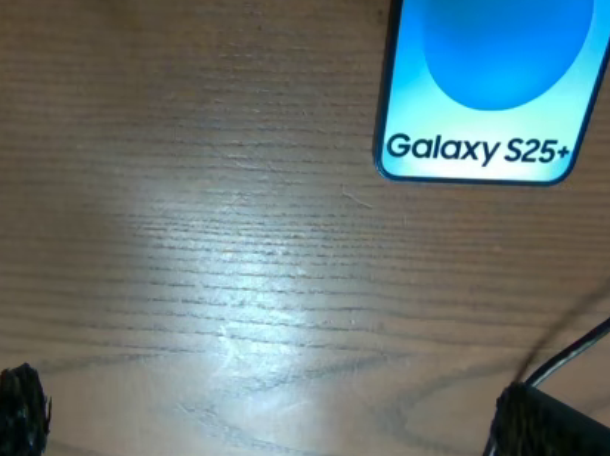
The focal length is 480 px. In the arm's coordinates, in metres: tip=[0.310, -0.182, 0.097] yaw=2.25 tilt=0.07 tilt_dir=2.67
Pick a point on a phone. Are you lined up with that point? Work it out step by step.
Phone: pixel (495, 73)
Where the gripper would land: (250, 217)
Gap right in the picture ≈ 0.083 m
Gap up in the picture ≈ 0.056 m
Picture right, in the arm's axes = (cos(yaw), sin(yaw)) = (cos(2.25), sin(2.25)) = (-0.628, 0.778)
Picture up, in the arm's axes = (-sin(yaw), cos(yaw)) = (-0.778, -0.628)
Move = gap right × picture right + gap up × picture up = 0.083 × (-0.628, 0.778) + 0.056 × (-0.778, -0.628) = (-0.096, 0.029) m
New position = tip + move = (0.310, -0.182) + (-0.096, 0.029) = (0.214, -0.153) m
Distance to move = √((-0.096)² + 0.029²) = 0.100 m
Lined up (within 0.02 m)? 0.100 ≥ 0.02, so no
